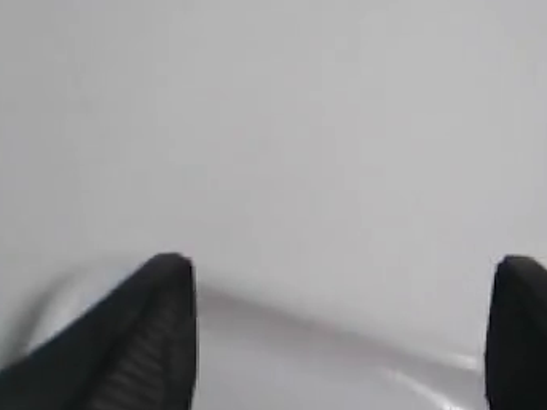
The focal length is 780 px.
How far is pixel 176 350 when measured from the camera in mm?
110

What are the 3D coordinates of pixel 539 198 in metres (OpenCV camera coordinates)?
(0.110, -0.002, 0.320)

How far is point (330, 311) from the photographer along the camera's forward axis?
28.2 cm

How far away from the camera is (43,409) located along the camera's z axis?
7.6 centimetres

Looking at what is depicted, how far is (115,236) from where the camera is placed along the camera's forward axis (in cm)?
28.4

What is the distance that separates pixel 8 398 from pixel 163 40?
0.262 m

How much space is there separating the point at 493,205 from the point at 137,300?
0.239m

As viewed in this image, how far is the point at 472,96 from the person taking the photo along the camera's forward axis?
34.0 cm

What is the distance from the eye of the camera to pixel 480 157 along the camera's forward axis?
1.067 ft

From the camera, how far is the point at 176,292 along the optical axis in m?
0.108

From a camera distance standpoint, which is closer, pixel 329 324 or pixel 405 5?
pixel 329 324

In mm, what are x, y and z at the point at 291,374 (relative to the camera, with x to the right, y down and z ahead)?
(6, 56, 270)

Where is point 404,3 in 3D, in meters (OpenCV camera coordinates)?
(0.061, -0.094, 0.359)

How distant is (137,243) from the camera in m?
0.284

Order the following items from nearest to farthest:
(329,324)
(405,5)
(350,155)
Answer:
(329,324), (350,155), (405,5)

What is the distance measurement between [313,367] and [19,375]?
0.641 feet

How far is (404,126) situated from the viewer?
326 millimetres

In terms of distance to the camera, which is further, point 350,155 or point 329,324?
point 350,155

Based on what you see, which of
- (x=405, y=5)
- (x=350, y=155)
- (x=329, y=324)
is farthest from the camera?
(x=405, y=5)

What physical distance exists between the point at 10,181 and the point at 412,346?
0.153 m

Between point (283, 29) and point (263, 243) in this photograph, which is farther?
point (283, 29)

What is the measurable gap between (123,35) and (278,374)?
5.92 inches

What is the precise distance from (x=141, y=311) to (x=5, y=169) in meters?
0.208
